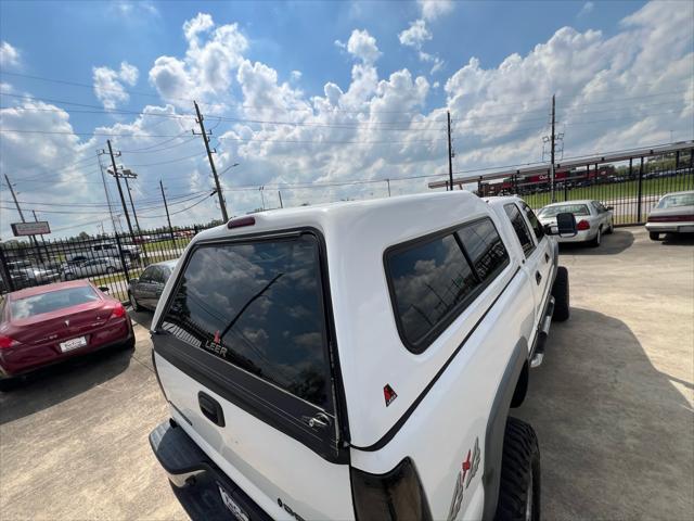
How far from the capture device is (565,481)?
2121mm

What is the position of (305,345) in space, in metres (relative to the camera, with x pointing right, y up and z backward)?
(-0.15, -0.31, -1.15)

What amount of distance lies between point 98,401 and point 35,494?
1.47 metres

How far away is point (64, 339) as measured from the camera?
4250 millimetres

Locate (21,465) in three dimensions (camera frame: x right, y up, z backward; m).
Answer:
(-3.03, -1.90, -2.95)

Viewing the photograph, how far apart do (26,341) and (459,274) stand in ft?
17.5

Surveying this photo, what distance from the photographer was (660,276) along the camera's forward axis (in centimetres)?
627

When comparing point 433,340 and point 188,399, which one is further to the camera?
point 188,399

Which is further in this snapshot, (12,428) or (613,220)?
(613,220)

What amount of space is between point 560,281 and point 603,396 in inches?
77.6

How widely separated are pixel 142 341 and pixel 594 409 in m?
6.80

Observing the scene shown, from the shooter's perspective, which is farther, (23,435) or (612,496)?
(23,435)

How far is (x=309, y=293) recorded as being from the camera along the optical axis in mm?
1182

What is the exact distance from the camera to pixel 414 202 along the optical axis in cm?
150

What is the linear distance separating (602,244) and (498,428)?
456 inches

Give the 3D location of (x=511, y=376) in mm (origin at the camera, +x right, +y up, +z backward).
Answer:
(903, -635, -1740)

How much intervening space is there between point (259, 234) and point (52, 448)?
3.59 m

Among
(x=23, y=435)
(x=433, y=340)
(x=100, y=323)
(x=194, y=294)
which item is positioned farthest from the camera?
(x=100, y=323)

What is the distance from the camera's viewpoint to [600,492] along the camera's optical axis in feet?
6.64

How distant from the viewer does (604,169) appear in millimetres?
40969

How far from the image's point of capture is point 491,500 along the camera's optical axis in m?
1.34

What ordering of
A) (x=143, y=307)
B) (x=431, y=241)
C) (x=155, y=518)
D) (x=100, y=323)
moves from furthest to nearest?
(x=143, y=307) > (x=100, y=323) > (x=155, y=518) > (x=431, y=241)

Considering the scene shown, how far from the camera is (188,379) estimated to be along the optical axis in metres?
1.63
